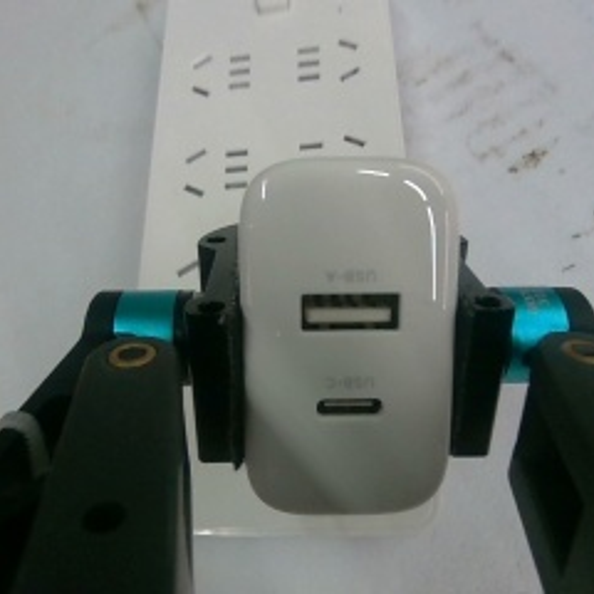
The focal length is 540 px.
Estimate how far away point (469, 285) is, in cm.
9.4
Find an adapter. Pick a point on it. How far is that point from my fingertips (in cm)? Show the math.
Where the fingertips would meet: at (326, 327), depth ≈ 11.2 cm
Adapter: at (347, 231), depth ≈ 8.6 cm
Forward = object depth - fingertip depth = 8.6 - 11.2 = -2.6 cm
Right of the fingertips ≈ 0.1 cm
Down from the fingertips ≈ -1.7 cm
Straight-line distance = √(forward² + right² + down²) = √((-2.6)² + 0.1² + (-1.7)²) = 3.1 cm
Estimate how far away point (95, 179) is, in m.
0.223
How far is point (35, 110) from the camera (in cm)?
24.3
